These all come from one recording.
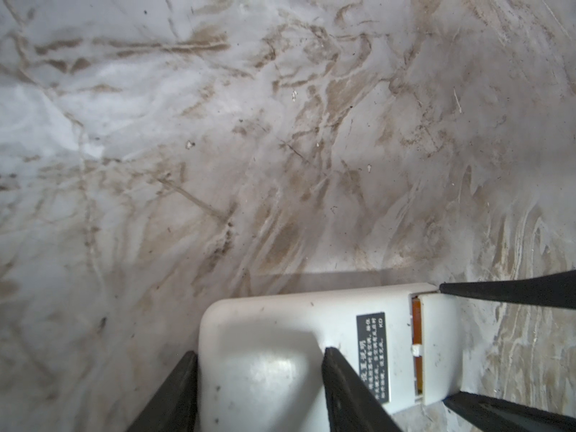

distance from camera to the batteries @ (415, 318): 0.124 metres.
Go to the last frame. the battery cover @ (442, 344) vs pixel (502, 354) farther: Pixel (502, 354).
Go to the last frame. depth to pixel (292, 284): 0.119 metres.
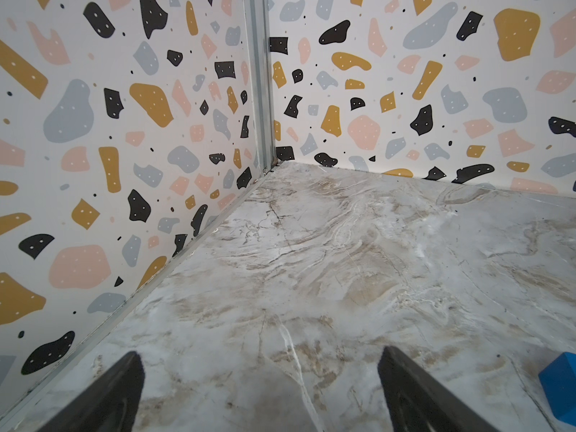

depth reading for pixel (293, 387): 0.185 metres.
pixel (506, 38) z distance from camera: 0.367 metres.
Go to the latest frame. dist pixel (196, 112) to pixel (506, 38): 0.433 metres.
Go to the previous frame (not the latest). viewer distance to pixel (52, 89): 0.084 metres.
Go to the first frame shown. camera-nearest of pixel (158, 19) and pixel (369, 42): Pixel (158, 19).
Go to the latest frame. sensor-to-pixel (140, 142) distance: 0.294 metres.
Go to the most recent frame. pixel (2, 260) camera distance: 0.187 metres.
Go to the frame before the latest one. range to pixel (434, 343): 0.126 metres.
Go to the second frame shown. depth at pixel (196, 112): 0.372 metres.
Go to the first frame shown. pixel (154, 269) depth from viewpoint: 0.091 metres.
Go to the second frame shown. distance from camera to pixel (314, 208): 0.384 metres.
